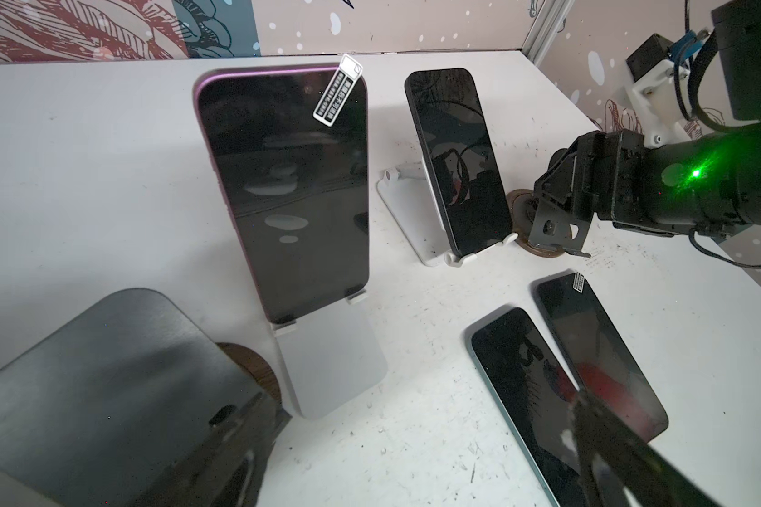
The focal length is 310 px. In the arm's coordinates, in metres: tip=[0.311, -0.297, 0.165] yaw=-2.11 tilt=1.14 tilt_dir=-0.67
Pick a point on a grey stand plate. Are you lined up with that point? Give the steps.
Grey stand plate: at (104, 377)
Going straight down, the gripper lands at: (358, 448)
Error right in the picture ~ -0.118 m
Error up in the picture ~ 0.016 m
Picture right, in the arm's axes = (cos(yaw), sin(yaw)) = (cos(-2.11), sin(-2.11)) = (-0.513, -0.858)
Picture up, in the arm's axes = (-sin(yaw), cos(yaw)) = (0.858, -0.513)
Move = error right * picture right + error up * picture up = -0.118 * (-0.513, -0.858) + 0.016 * (0.858, -0.513) = (0.074, 0.093) m
Goal = tip + move = (0.311, -0.297) + (0.074, 0.093) = (0.385, -0.204) m
Distance to move = sqrt(0.074**2 + 0.093**2) = 0.119 m
Lined up (within 0.02 m)? 0.119 >= 0.02, so no
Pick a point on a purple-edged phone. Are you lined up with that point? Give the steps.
Purple-edged phone: at (288, 189)
Going straight down, the gripper lands at: (358, 448)
Error right in the picture ~ -0.060 m
Error up in the picture ~ 0.091 m
Picture right, in the arm's axes = (cos(yaw), sin(yaw)) = (cos(-2.11), sin(-2.11)) = (-0.513, -0.858)
Picture up, in the arm's axes = (-sin(yaw), cos(yaw)) = (0.858, -0.513)
Move = error right * picture right + error up * picture up = -0.060 * (-0.513, -0.858) + 0.091 * (0.858, -0.513) = (0.109, 0.005) m
Goal = tip + move = (0.311, -0.297) + (0.109, 0.005) = (0.420, -0.292) m
Distance to move = sqrt(0.109**2 + 0.005**2) = 0.109 m
Lined up (within 0.02 m)? 0.109 >= 0.02, so no
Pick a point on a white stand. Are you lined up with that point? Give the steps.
White stand: at (329, 364)
Going straight down, the gripper lands at: (358, 448)
Error right in the picture ~ -0.027 m
Error up in the picture ~ 0.048 m
Picture right, in the arm's axes = (cos(yaw), sin(yaw)) = (cos(-2.11), sin(-2.11)) = (-0.513, -0.858)
Picture up, in the arm's axes = (-sin(yaw), cos(yaw)) = (0.858, -0.513)
Move = error right * picture right + error up * picture up = -0.027 * (-0.513, -0.858) + 0.048 * (0.858, -0.513) = (0.055, -0.001) m
Goal = tip + move = (0.311, -0.297) + (0.055, -0.001) = (0.366, -0.298) m
Distance to move = sqrt(0.055**2 + (-0.001)**2) = 0.055 m
Lined up (within 0.02 m)? 0.055 >= 0.02, so no
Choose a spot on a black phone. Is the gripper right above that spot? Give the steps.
Black phone: at (456, 161)
Going straight down, the gripper lands at: (358, 448)
Error right in the picture ~ 0.051 m
Error up in the picture ~ 0.183 m
Picture right, in the arm's axes = (cos(yaw), sin(yaw)) = (cos(-2.11), sin(-2.11)) = (-0.513, -0.858)
Picture up, in the arm's axes = (-sin(yaw), cos(yaw)) = (0.858, -0.513)
Move = error right * picture right + error up * picture up = 0.051 * (-0.513, -0.858) + 0.183 * (0.858, -0.513) = (0.131, -0.138) m
Goal = tip + move = (0.311, -0.297) + (0.131, -0.138) = (0.442, -0.435) m
Distance to move = sqrt(0.131**2 + (-0.138)**2) = 0.190 m
Lined up (within 0.02 m)? 0.190 >= 0.02, so no
